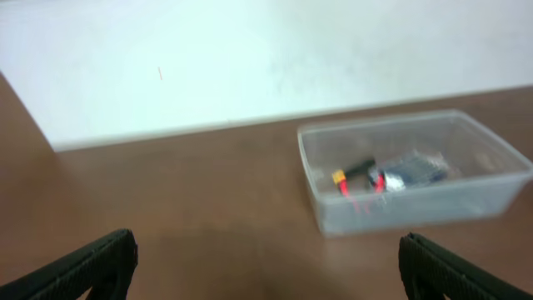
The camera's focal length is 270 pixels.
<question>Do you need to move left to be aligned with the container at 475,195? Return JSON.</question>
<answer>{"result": false}</answer>
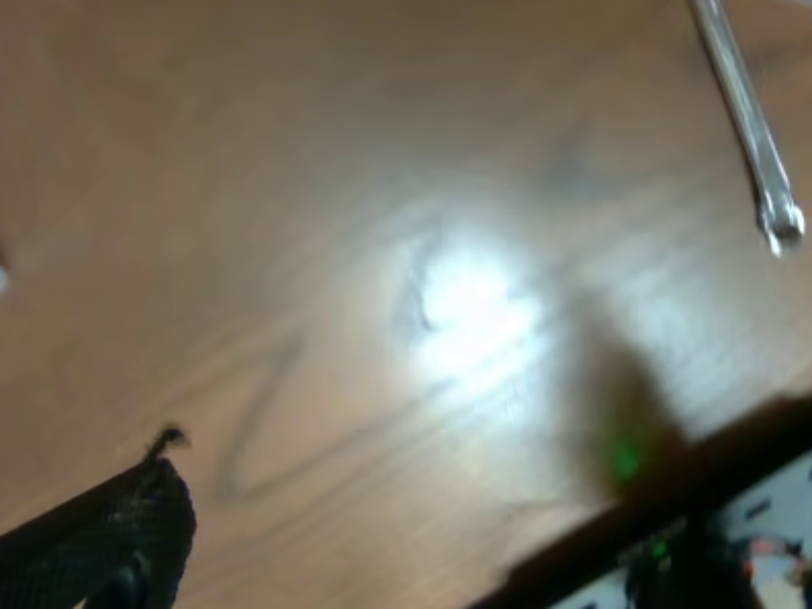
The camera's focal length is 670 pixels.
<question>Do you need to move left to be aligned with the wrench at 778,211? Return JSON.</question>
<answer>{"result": false}</answer>
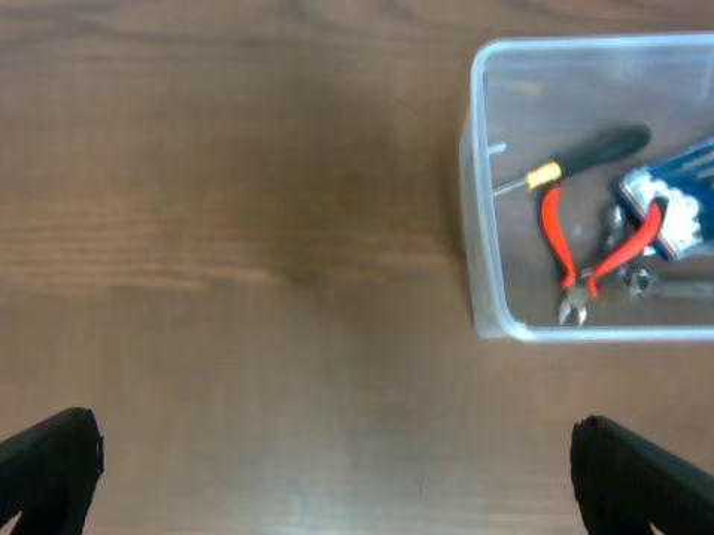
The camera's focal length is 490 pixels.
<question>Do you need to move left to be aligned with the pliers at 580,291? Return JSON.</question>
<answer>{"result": false}</answer>
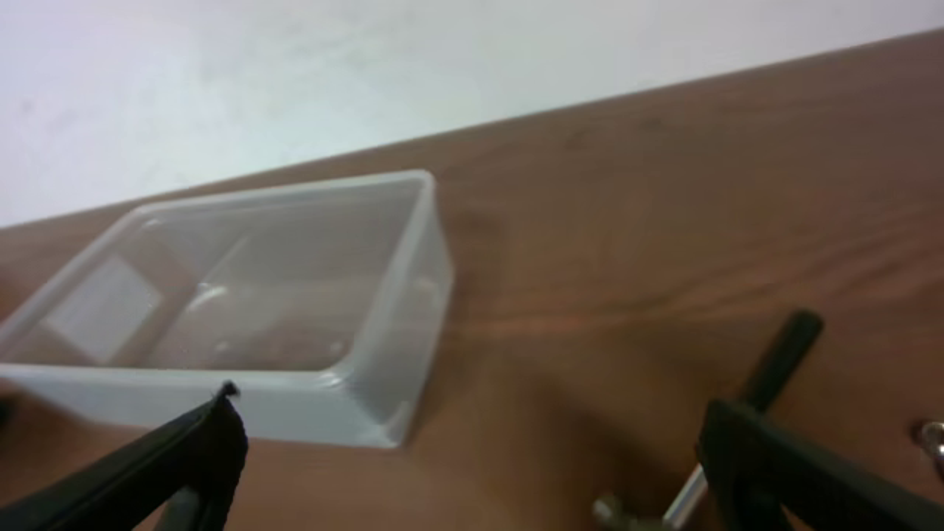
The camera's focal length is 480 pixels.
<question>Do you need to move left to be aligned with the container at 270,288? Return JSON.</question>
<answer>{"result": true}</answer>
